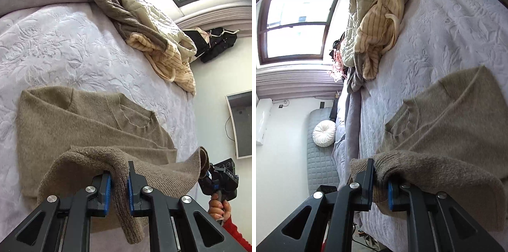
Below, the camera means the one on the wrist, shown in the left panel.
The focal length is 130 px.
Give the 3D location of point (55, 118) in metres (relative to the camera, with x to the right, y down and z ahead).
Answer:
(-0.107, -0.013, 0.169)

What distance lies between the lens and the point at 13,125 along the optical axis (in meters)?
0.12

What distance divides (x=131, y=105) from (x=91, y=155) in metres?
0.21

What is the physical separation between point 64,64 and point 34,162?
0.17 meters

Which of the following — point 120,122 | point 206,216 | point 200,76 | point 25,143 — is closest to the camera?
point 206,216

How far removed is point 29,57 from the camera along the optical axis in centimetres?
14.2

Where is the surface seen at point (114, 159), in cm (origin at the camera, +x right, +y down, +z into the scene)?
(-0.9, 2.6, 9.6)

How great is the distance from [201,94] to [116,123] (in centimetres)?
119.5

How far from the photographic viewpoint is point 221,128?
0.88 meters

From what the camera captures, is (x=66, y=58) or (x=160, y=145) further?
(x=160, y=145)

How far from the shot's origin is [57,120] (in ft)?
0.56

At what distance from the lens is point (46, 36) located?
163 millimetres

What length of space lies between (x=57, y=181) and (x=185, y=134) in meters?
0.57

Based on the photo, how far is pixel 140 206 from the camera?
0.06m

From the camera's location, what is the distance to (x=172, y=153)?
36.7cm

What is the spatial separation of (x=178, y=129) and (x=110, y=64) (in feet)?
1.22

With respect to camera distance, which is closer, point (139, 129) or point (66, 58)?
point (66, 58)

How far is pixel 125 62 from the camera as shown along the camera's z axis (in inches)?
12.77

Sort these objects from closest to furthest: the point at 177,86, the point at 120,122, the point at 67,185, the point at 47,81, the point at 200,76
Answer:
the point at 67,185, the point at 47,81, the point at 120,122, the point at 177,86, the point at 200,76

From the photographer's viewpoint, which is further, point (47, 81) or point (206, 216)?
point (47, 81)

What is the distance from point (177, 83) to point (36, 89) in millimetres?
653

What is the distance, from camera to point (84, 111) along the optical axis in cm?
20.8

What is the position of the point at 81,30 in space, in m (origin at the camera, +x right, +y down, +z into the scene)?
(-0.105, -0.238, 0.228)
